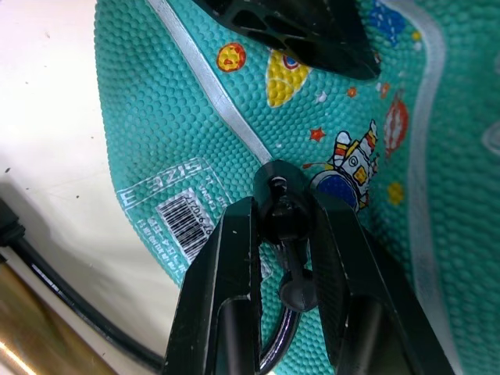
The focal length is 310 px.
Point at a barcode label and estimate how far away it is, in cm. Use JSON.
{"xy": [183, 214], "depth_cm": 11.1}
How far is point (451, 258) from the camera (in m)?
0.064
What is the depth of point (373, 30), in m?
0.079
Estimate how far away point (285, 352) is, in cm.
10.5
